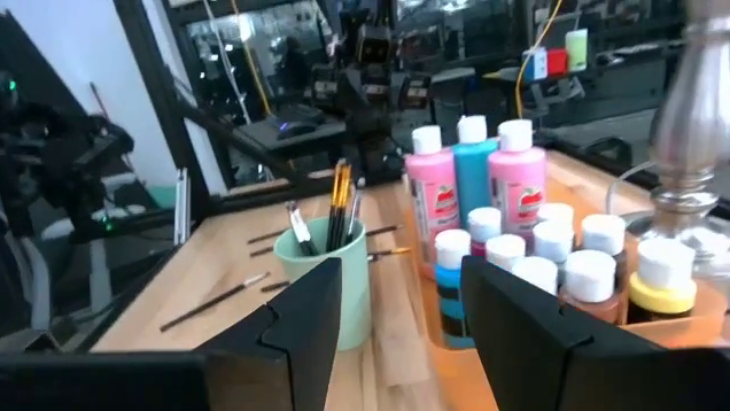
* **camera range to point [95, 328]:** 0.455 m.
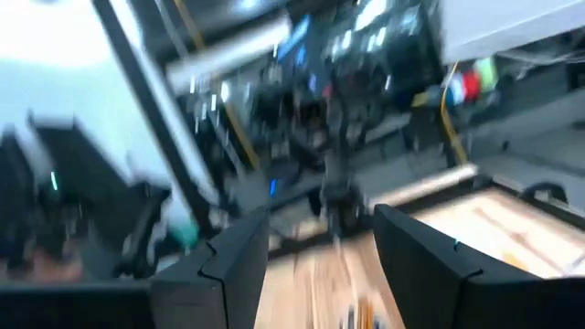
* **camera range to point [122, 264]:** 0.816 m.
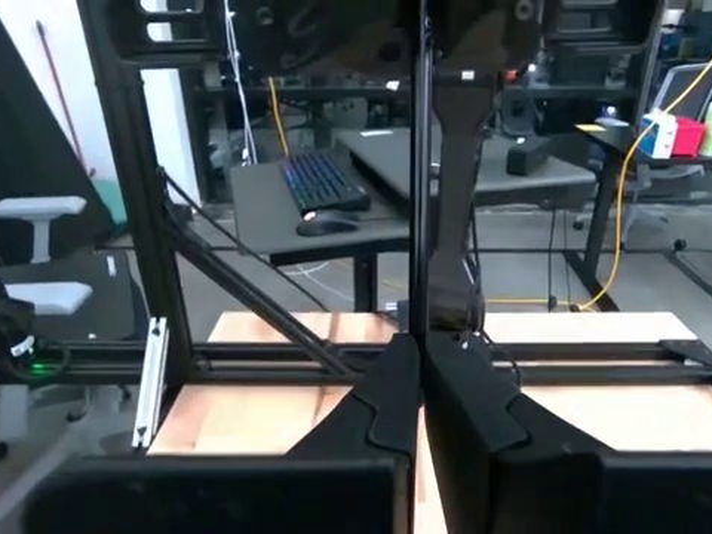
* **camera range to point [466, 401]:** 0.070 m.
